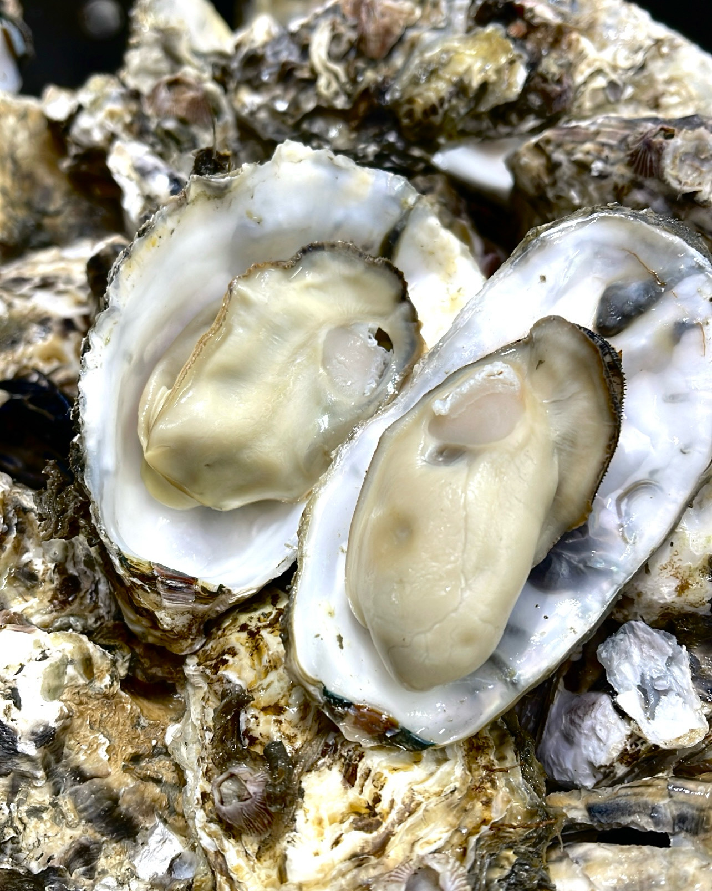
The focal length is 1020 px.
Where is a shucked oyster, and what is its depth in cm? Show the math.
Location: (193, 293)
Opposite edges: (122, 607), (350, 161)
Span in the image = sqrt((350 - 122)^2 + (607 - 161)^2) = 501 px
Actual span ≈ 10.7 cm
Depth = focal length * actual span / span in the image = 1020 * 10.7 / 501 = 21.8 cm
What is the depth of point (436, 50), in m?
0.252
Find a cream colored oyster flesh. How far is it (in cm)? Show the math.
Location: (477, 498)
Opposite edges: (380, 656), (581, 330)
Span in the image = sqrt((581 - 380)^2 + (656 - 330)^2) = 383 px
Actual span ≈ 7.0 cm
Depth = focal length * actual span / span in the image = 1020 * 7.0 / 383 = 18.6 cm
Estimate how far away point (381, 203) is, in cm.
22.5
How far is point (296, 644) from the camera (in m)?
0.190
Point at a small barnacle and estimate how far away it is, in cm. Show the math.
Location: (256, 790)
Opposite edges: (231, 825), (286, 749)
Span in the image = sqrt((286 - 231)^2 + (825 - 749)^2) = 94 px
Actual span ≈ 1.7 cm
Depth = focal length * actual span / span in the image = 1020 * 1.7 / 94 = 18.4 cm
